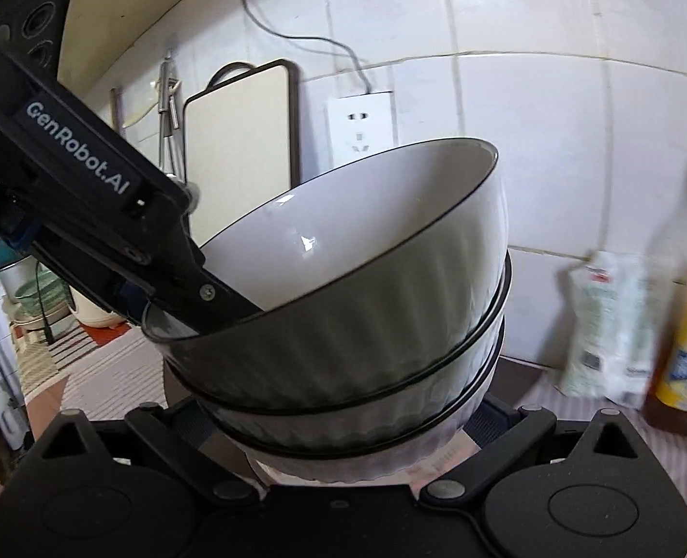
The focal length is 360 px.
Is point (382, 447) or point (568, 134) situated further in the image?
point (568, 134)

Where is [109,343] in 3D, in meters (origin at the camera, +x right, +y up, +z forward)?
(-0.370, -0.096, 0.479)

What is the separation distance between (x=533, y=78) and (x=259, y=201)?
1.195 ft

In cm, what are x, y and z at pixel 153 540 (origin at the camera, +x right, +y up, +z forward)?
(-2.9, -3.8, 3.8)

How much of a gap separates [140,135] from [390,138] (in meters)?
0.616

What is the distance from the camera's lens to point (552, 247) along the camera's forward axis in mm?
315

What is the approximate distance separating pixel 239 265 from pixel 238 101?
16.20 inches

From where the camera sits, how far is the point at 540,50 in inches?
9.70

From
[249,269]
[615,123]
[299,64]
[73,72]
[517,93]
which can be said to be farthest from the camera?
[73,72]

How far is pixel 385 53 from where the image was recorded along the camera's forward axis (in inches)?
13.24

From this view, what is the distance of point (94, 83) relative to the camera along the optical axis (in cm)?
76.4

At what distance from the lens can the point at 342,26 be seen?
1.139ft

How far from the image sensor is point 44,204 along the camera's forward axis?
6.9 cm

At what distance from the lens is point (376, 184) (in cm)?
14.6

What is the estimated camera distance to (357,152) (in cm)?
40.3

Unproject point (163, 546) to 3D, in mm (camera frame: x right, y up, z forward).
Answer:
(-26, -38, 37)

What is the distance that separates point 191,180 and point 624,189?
604mm

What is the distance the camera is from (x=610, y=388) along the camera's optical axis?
0.857 feet

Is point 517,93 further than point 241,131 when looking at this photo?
No

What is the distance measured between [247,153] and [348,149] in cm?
14.8

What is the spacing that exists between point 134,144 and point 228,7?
0.437 m

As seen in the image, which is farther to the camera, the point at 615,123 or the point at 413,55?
the point at 413,55

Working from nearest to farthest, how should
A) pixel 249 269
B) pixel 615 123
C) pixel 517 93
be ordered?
1. pixel 249 269
2. pixel 615 123
3. pixel 517 93
